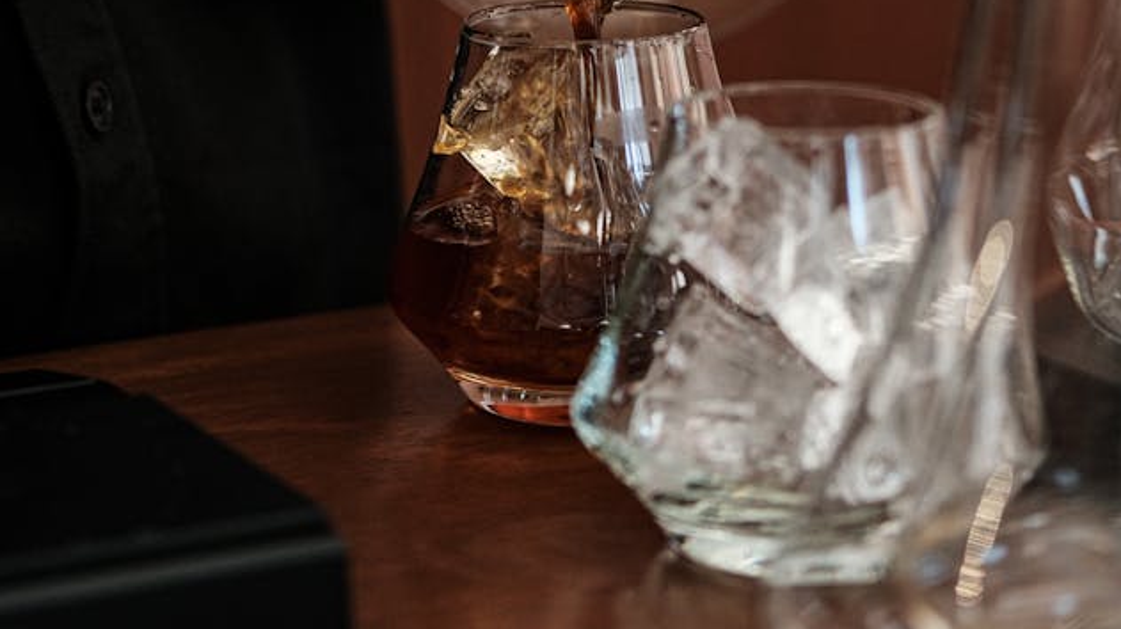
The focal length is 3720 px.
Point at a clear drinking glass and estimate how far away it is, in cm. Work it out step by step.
Location: (766, 326)
Edges: (725, 571), (812, 82)
Span in the image = √((812 - 725)² + (571 - 82)²) = 497 px
Real span ≈ 9.5 cm
Depth = focal length · real span / span in the image = 3720 · 9.5 / 497 = 71.1 cm
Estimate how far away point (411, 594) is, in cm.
70.8
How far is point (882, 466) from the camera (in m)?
0.68
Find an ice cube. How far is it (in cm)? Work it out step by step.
Location: (734, 214)
Edges: (711, 128), (761, 313)
Span in the image = √((761 - 711)² + (313 - 128)²) = 192 px
Real span ≈ 3.7 cm
Depth = focal length · real span / span in the image = 3720 · 3.7 / 192 = 71.7 cm
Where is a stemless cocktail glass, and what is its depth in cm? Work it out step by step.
Location: (537, 192)
Edges: (468, 395), (620, 9)
Span in the image = √((620 - 468)² + (395 - 9)²) = 415 px
Real span ≈ 8.7 cm
Depth = focal length · real span / span in the image = 3720 · 8.7 / 415 = 78.0 cm
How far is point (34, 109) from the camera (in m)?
1.03
